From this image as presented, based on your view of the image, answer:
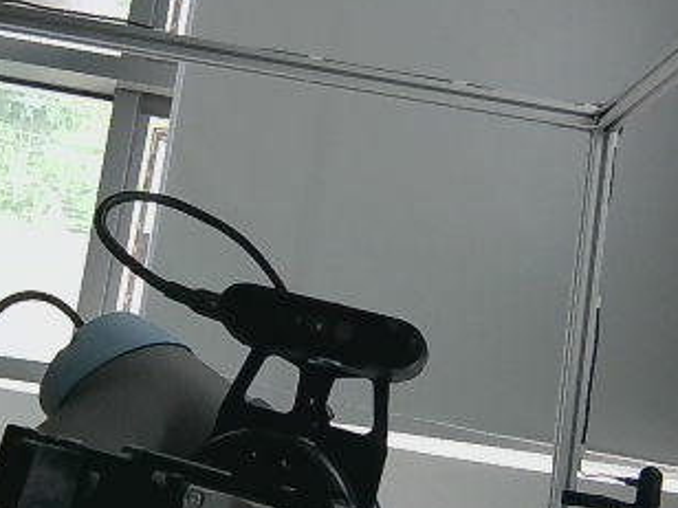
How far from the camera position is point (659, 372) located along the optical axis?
249.2cm

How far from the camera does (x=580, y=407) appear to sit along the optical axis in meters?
1.437

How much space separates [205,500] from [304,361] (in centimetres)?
11.2

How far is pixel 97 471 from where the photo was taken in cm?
32.5

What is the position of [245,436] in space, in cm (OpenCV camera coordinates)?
(-3.8, 7.3, 40.6)

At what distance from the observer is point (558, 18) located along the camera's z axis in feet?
8.553

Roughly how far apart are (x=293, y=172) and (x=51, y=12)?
41.61 inches

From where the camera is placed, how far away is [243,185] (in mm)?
2408

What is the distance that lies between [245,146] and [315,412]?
2.011 metres

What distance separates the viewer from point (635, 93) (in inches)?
54.18

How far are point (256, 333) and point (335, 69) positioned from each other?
1074 millimetres

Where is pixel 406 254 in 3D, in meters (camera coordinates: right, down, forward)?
(0.159, 0.001, 2.435)

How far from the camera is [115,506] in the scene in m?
0.325

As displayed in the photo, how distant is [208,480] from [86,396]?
0.537 ft

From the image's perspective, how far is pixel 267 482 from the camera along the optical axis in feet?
1.279

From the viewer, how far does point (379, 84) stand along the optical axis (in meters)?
1.476

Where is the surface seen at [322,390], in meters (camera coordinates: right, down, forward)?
(-0.007, 0.060, 0.443)
